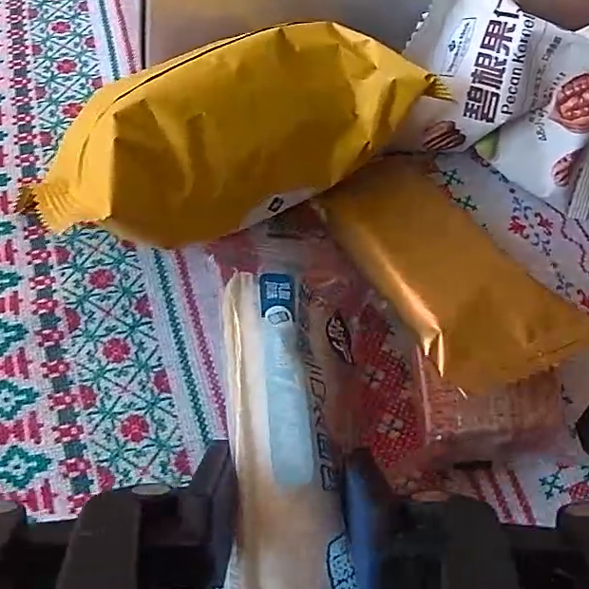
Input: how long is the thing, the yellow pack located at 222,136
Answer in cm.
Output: about 10.6 cm
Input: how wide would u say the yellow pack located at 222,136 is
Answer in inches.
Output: about 1.8 in
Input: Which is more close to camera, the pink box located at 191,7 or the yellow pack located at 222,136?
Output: the yellow pack
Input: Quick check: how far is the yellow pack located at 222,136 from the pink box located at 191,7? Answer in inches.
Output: about 2.4 in
